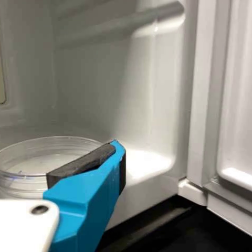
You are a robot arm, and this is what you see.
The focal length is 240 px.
Would you say the point at <198, 126> sits under 5 inches away from the camera?
a: Yes b: No
b
farther from camera: the point at <131, 235> than the point at <99, 106>?
a: Yes b: No
b
Estimate how far from the lens the point at <240, 82> is.
a: 14.5 inches b: 6.7 inches
b
depth of the point at <197, 204>
a: 14.8 inches b: 40.7 inches c: 9.0 inches d: 24.6 inches
c
